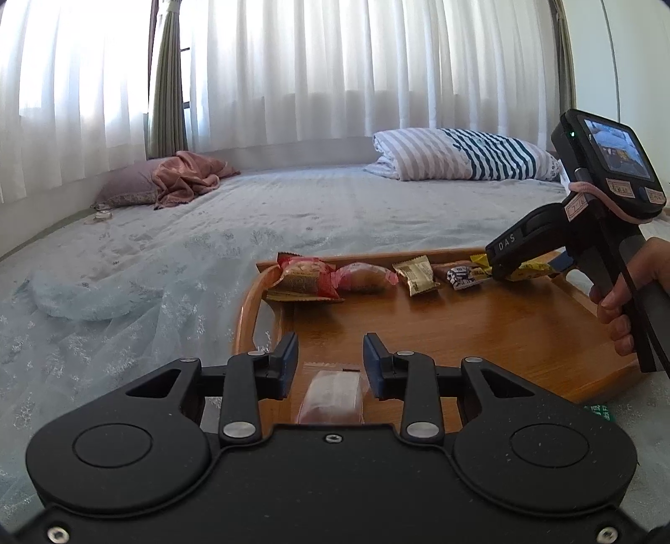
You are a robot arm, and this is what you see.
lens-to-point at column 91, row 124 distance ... 824 millimeters
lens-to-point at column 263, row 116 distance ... 1490 millimeters
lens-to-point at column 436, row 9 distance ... 1222 millimeters
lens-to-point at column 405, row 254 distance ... 355 millimeters
